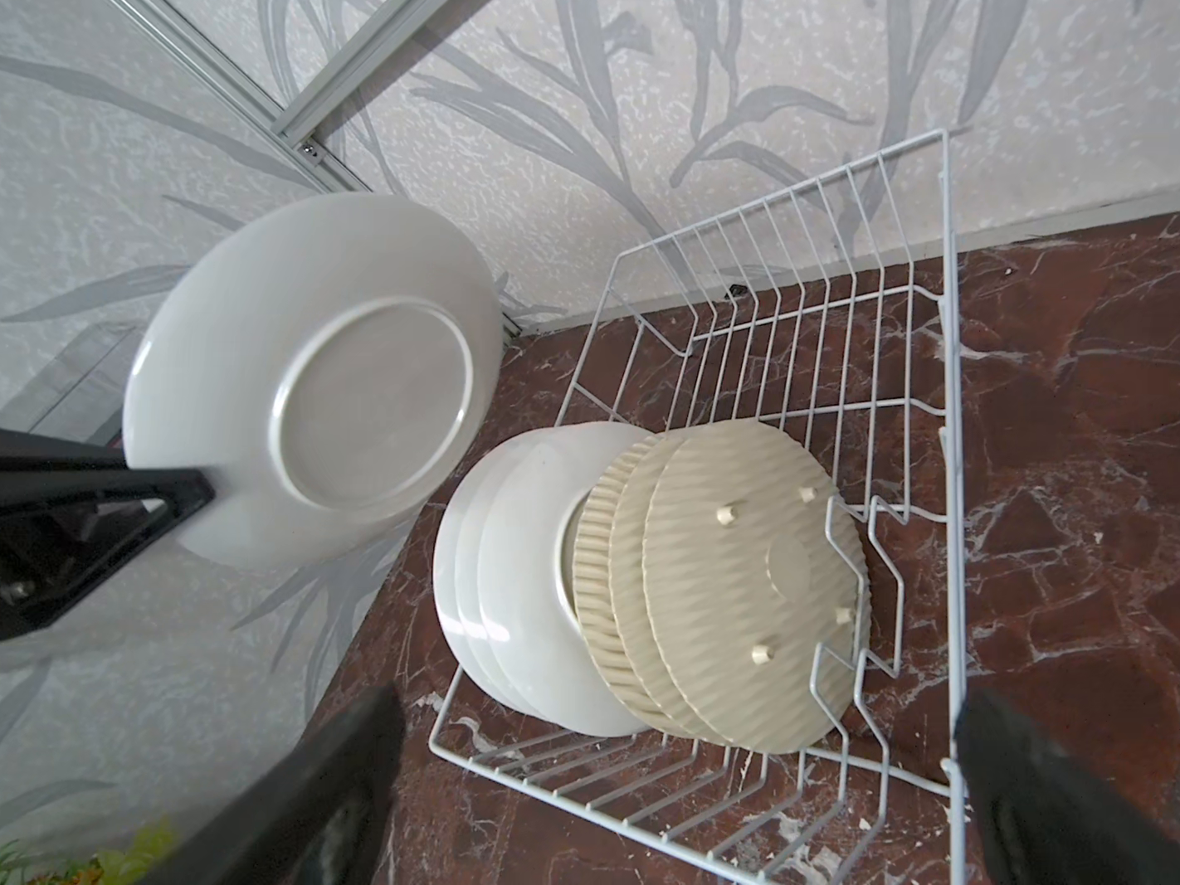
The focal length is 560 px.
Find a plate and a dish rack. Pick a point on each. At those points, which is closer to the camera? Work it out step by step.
Plate: pixel (323, 343), depth ~ 25.2 cm
Dish rack: pixel (771, 309), depth ~ 60.3 cm
Compare the depths: 25.2 < 60.3
Answer: plate
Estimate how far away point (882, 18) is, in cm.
41.7
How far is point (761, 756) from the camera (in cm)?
37.2
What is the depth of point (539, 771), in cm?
45.5
